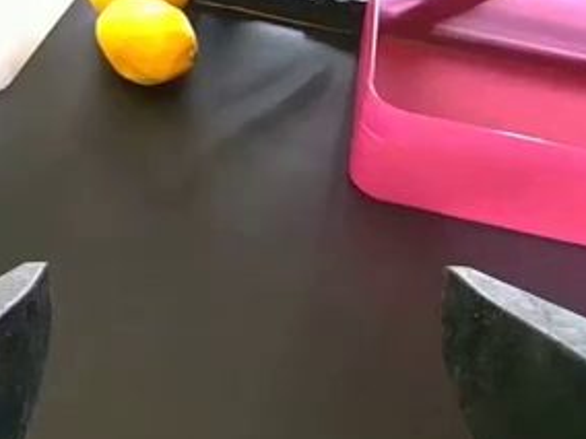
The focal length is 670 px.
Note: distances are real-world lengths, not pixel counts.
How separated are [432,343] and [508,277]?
0.066m

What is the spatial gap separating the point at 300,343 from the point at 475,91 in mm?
248

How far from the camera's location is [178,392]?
0.904ft

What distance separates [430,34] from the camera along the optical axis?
49.7cm

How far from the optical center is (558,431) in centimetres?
8.5

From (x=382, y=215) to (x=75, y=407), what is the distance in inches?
7.55

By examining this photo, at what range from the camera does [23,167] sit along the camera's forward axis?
0.340 m

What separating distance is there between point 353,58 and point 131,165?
0.639 feet

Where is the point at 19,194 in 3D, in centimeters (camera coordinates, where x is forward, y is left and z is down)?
(32.7, 14.1, -1.2)

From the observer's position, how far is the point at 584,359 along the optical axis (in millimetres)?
80

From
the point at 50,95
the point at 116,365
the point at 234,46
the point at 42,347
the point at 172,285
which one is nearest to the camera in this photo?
the point at 42,347

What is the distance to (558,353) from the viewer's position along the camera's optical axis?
0.274 ft

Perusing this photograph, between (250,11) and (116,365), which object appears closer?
(116,365)

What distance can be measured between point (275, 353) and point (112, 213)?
0.109 m

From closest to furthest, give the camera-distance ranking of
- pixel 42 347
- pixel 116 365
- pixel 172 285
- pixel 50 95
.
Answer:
pixel 42 347 < pixel 116 365 < pixel 172 285 < pixel 50 95

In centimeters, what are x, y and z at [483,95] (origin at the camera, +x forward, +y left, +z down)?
(47.1, -12.5, -8.4)

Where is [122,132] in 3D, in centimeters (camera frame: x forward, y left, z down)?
(37.6, 9.9, -5.0)

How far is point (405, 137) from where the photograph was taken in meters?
0.339

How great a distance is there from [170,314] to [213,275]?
3.2 centimetres

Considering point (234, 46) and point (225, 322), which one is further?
point (234, 46)

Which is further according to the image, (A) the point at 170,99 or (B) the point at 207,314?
(A) the point at 170,99

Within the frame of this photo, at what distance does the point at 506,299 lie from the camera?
9.7 centimetres

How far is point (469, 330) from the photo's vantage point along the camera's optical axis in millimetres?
103
